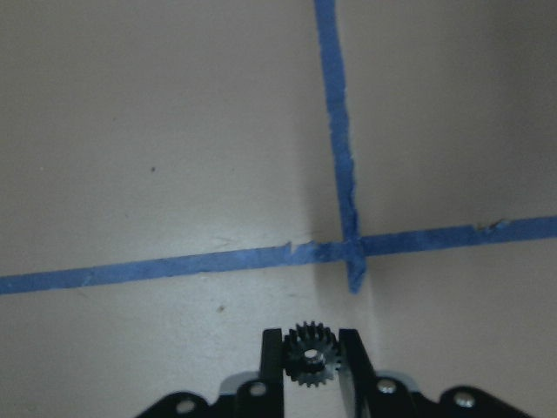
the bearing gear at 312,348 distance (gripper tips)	1.5 cm
